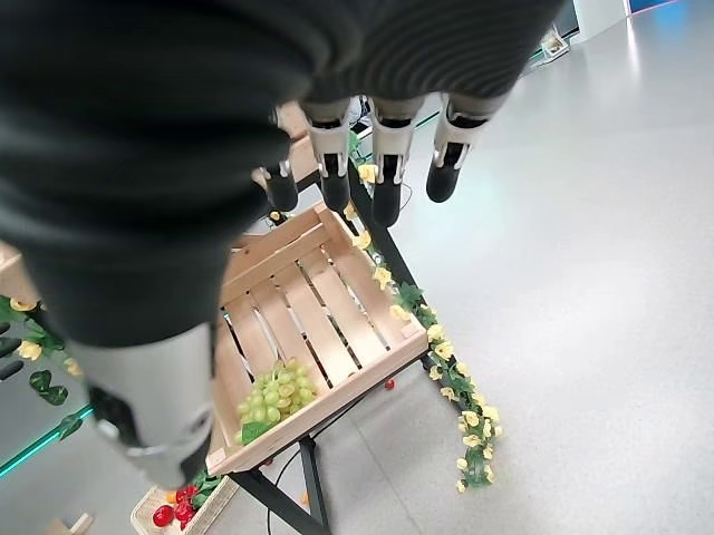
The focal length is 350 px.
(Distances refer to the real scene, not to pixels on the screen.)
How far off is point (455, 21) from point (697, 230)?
4.505 ft

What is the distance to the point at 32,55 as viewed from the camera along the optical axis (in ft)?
0.134

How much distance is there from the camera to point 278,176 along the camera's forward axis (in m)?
0.156

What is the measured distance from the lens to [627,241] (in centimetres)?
110.3

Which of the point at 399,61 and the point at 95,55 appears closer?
the point at 95,55

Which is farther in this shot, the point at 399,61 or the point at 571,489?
the point at 571,489

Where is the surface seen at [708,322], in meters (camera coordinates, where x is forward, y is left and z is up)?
(0.810, -0.858, -0.088)

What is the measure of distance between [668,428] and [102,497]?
6.108 ft

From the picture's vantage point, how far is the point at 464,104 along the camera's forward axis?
102mm

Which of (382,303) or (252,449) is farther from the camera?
(382,303)

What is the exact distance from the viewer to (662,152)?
1.336 m

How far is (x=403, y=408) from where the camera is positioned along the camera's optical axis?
1.056m

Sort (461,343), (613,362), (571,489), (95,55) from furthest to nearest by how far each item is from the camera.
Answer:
(461,343) → (613,362) → (571,489) → (95,55)

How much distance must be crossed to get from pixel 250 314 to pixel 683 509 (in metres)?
0.943

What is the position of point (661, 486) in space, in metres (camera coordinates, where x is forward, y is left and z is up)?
(0.656, -0.606, -0.382)

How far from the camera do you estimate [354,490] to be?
0.941 meters

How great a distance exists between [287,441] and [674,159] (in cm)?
163.7

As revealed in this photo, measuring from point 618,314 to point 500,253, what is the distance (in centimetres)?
48.8

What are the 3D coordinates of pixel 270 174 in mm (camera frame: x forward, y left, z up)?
(155, 30, 48)

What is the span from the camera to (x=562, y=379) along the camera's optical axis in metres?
0.885

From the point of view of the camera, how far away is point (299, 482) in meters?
1.037

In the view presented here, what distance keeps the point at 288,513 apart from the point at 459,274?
101.8cm

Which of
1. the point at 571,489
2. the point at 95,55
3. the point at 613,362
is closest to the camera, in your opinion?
the point at 95,55
